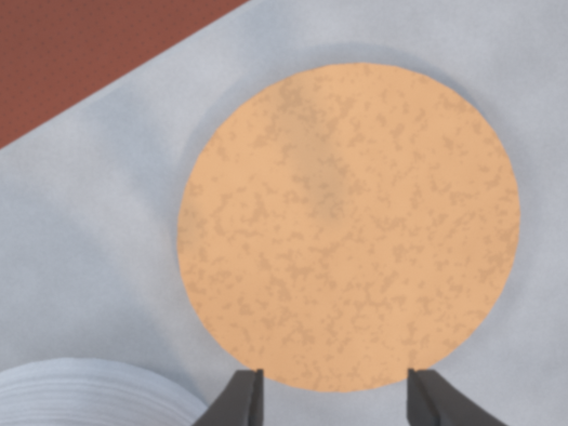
The picture puts the coaster located at (347,227) at a depth of 15.3cm.
Looking through the camera, point (170,135) is about 14.5cm away.
The range from the camera to point (92,144) is 14.4cm.
The distance from the camera to point (419,70) comes out to 14.6cm.
Point (60,333) is at a depth of 16.0cm.
Measured point to point, point (60,333) and the coaster located at (347,227) are 9.4cm apart.
The depth of point (385,133) is 14.6cm.
